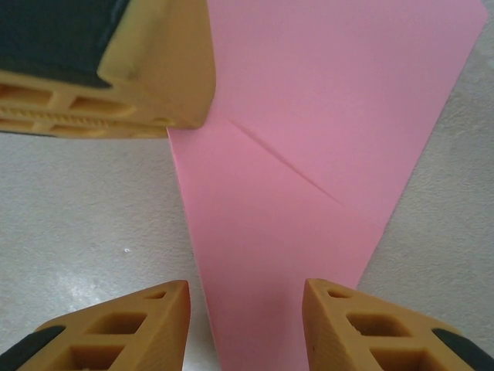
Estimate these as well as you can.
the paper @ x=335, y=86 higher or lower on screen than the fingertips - Higher
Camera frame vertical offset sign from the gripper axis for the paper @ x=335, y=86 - Up
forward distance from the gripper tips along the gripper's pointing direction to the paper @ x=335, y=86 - 0.059 m
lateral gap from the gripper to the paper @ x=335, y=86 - Right: 0.035 m
